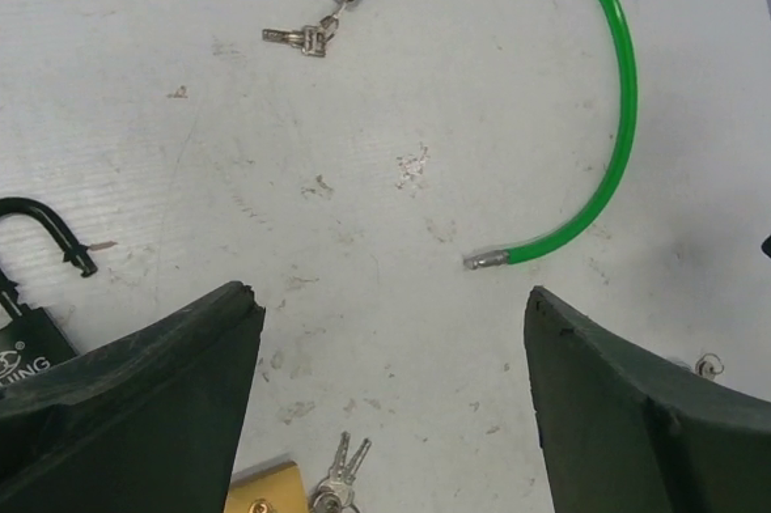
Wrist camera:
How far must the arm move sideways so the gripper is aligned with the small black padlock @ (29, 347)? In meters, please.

Left 0.163 m

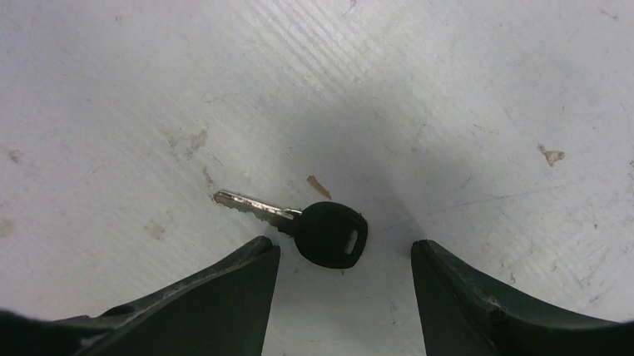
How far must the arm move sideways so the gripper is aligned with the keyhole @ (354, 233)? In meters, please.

Right 0.005 m

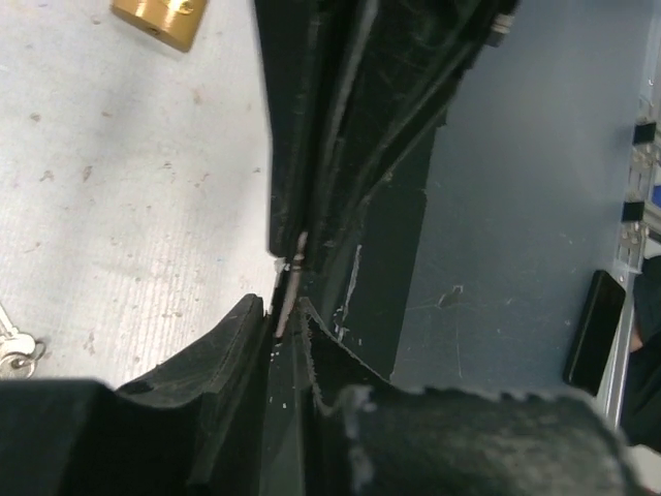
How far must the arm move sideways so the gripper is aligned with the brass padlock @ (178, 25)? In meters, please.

Left 0.077 m

